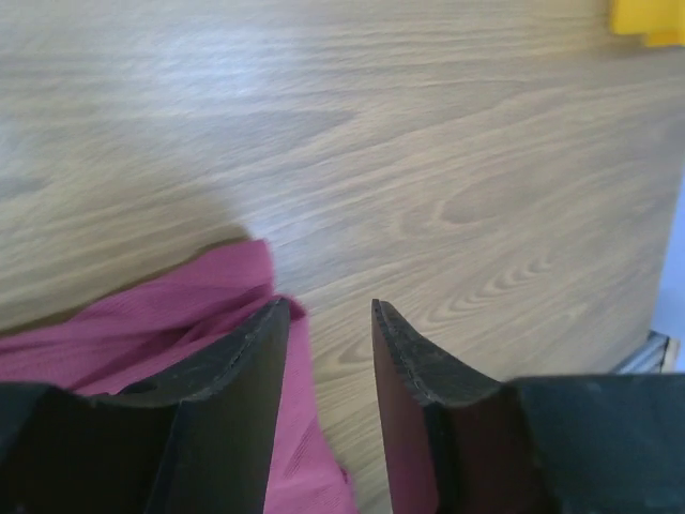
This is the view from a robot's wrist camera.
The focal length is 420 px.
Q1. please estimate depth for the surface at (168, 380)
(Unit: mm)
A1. 79 millimeters.

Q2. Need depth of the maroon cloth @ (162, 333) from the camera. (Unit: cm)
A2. 16.8 centimeters.

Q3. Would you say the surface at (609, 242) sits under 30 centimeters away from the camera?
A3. No.

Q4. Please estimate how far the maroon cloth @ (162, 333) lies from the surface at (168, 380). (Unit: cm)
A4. 9.9 centimeters.

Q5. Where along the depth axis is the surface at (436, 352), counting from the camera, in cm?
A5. 9.4 centimeters.

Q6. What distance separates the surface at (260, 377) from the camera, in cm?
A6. 10.4 centimeters.

